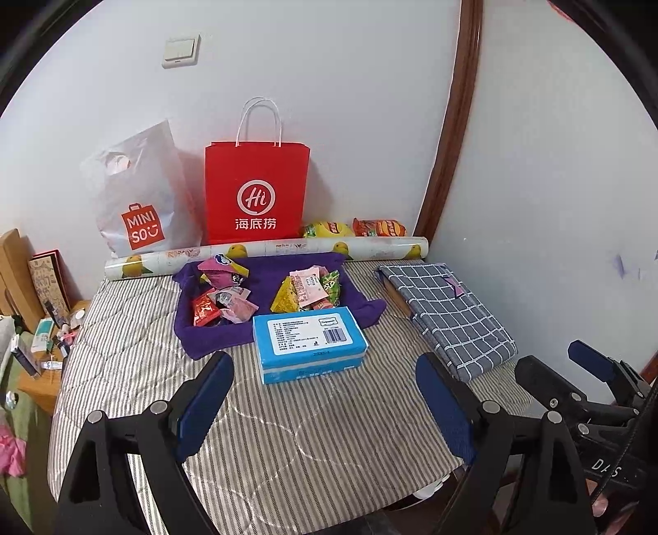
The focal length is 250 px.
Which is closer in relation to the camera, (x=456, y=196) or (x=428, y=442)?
(x=428, y=442)

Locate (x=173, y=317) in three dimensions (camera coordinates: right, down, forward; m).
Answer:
(-0.281, 0.059, 0.408)

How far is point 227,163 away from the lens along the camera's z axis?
452mm

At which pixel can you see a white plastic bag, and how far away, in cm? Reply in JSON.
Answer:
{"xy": [136, 198], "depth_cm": 38.7}

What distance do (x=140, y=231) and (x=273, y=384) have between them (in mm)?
432

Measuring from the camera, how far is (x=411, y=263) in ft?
2.343

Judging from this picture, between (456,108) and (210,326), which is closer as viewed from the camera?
(210,326)

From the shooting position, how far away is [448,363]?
40.2cm

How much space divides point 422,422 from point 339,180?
2.067 feet

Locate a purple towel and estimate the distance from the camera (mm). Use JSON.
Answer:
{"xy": [209, 339], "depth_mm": 354}

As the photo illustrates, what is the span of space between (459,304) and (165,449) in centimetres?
61.5

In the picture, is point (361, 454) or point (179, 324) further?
point (179, 324)

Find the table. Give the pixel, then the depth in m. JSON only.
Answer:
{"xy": [288, 432], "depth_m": 0.286}

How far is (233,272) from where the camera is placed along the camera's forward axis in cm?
45.1

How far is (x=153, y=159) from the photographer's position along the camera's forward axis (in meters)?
0.356

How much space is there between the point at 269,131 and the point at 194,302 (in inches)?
17.29

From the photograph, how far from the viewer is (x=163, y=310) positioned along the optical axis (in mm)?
415

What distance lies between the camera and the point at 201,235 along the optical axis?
1.849 feet

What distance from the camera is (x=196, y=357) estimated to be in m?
0.346

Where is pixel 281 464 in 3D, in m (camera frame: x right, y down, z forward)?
(-0.052, 0.217, 0.248)
